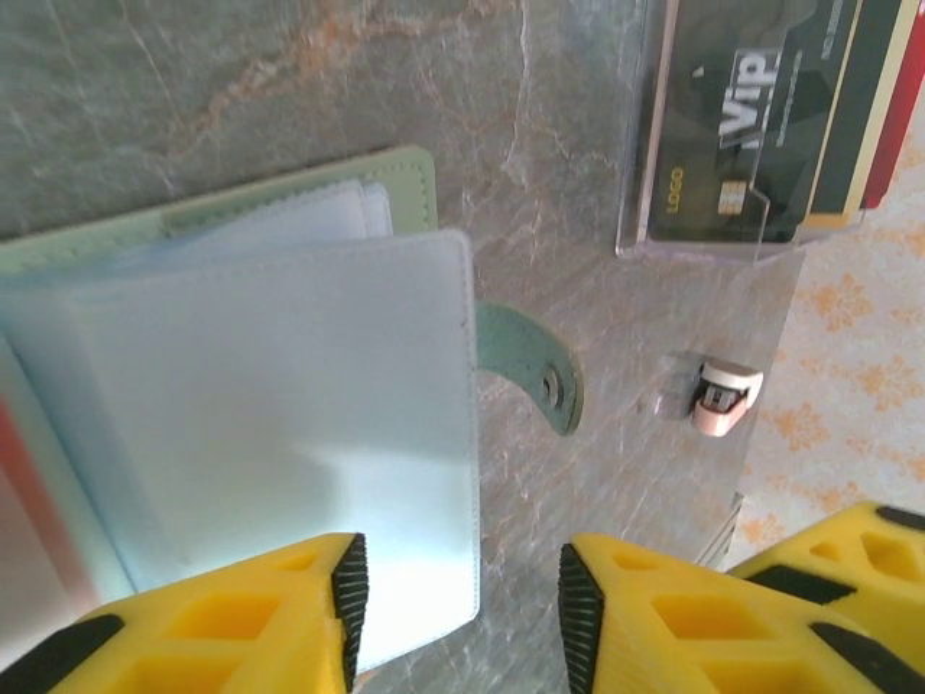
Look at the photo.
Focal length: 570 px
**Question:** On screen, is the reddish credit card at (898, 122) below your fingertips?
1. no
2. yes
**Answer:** 1

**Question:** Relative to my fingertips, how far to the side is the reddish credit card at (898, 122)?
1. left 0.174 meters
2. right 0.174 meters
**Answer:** 2

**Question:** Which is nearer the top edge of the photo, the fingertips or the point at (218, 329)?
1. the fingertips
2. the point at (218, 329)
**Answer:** 2

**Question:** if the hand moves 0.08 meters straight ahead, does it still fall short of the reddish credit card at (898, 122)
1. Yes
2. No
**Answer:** 1

